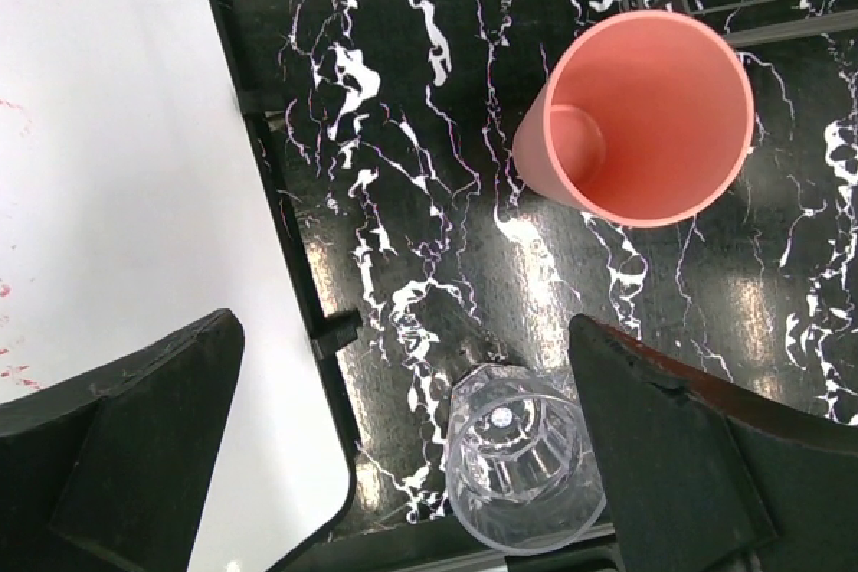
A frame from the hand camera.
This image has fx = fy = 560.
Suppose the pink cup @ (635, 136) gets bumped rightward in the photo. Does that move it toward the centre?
no
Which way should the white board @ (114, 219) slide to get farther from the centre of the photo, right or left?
left
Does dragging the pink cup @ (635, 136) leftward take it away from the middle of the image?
no
